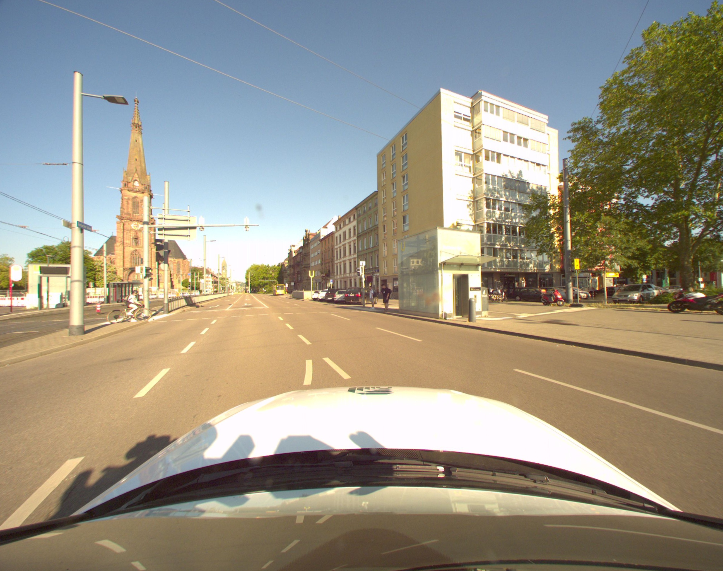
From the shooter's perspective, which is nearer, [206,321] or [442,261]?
[442,261]

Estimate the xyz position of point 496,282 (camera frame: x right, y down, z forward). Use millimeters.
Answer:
(15379, -129, 32026)

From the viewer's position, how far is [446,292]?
12.7 metres

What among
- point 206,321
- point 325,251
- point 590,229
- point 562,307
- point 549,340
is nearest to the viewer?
point 549,340

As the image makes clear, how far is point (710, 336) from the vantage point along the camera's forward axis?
8073mm

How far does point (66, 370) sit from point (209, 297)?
38.6 metres

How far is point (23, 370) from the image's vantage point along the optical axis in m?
5.58

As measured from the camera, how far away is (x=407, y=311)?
1478 cm

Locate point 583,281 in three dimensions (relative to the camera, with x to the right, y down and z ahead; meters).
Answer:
(31.43, -0.31, 39.17)

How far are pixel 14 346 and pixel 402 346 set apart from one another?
11.9 metres

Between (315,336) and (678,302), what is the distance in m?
16.5

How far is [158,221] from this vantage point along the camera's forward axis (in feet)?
53.3

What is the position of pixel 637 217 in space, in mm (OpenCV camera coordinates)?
(26857, -6490, 26836)

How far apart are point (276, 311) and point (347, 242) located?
40.0 m

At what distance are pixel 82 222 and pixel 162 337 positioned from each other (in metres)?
4.97

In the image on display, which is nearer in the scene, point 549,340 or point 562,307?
point 549,340

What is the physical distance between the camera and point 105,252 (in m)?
32.6

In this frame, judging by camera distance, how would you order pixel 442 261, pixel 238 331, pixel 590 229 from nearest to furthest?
pixel 238 331 → pixel 442 261 → pixel 590 229

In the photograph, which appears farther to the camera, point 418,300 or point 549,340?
point 418,300

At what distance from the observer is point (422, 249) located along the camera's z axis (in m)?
13.4

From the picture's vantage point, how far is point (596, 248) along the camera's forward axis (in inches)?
722

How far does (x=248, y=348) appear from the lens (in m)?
6.91

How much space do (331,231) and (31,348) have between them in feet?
237
